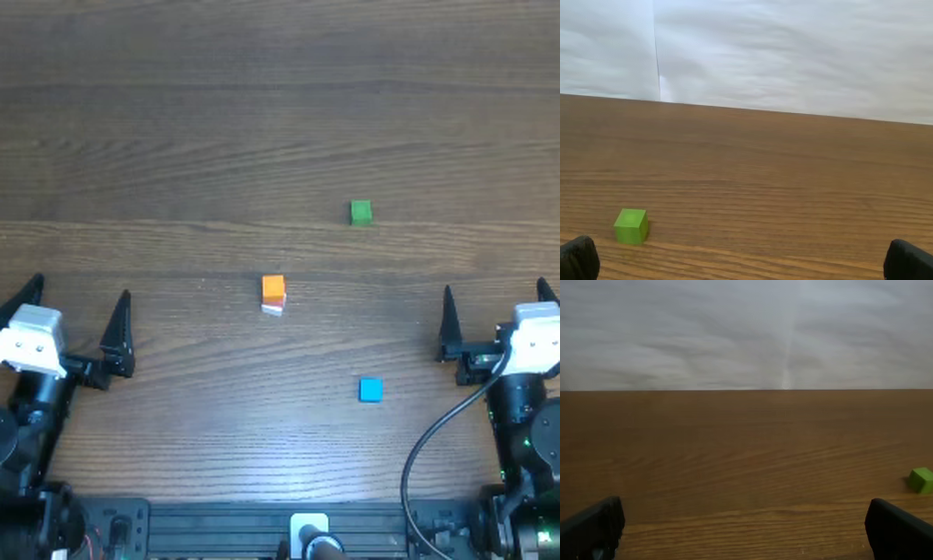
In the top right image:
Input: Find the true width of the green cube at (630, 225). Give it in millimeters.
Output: 35 millimeters
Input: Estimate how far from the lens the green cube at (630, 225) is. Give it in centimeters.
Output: 30 centimeters
